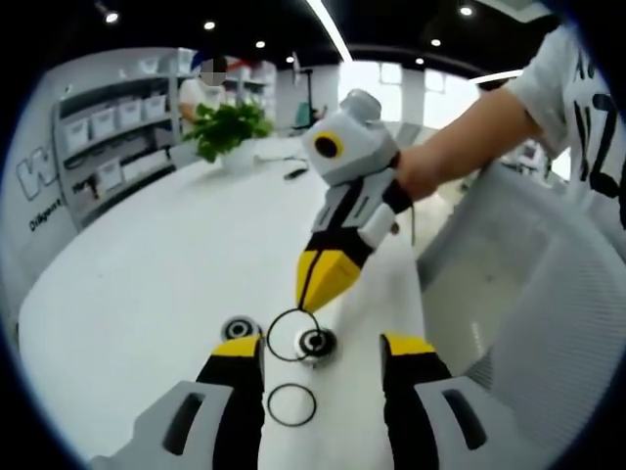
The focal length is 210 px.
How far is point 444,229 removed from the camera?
264 mm

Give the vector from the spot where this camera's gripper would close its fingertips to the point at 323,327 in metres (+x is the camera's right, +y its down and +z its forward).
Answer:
(0.001, 0.035, 0.096)

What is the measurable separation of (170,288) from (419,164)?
0.369 m

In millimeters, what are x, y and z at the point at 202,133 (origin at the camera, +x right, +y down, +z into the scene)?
(-426, -392, 601)

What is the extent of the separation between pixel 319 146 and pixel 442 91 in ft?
18.087

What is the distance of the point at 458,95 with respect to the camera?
3210 millimetres

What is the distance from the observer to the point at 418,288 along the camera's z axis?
250 mm

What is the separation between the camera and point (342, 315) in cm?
22.3

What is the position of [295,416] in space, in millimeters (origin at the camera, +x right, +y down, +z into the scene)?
(-20, 149, 130)

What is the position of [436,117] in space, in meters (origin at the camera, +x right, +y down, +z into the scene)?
(2.795, -2.927, 3.745)

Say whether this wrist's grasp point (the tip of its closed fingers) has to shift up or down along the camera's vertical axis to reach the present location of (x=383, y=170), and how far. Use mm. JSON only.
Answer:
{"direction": "up", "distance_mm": 119}

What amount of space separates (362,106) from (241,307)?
25.2cm

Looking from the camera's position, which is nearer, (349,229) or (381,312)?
(349,229)

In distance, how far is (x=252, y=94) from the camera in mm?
3097

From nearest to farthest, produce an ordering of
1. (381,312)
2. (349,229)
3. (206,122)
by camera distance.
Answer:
(349,229) < (381,312) < (206,122)

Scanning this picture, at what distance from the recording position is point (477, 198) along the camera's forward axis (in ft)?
0.703

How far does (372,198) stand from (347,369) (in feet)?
0.512

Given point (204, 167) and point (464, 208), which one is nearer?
point (464, 208)

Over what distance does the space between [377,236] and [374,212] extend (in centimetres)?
1.7

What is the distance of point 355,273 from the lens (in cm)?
14.7

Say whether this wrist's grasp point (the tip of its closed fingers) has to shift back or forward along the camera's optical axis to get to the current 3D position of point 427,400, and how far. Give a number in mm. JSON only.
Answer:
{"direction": "back", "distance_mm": 70}

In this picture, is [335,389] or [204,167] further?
[204,167]

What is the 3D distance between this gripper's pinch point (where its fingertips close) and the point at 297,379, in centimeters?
8.6

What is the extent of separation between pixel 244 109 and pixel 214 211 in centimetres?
44.8

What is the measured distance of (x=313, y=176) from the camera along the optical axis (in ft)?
2.109

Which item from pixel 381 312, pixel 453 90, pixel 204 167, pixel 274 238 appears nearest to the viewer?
pixel 381 312

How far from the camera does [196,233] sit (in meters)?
0.379
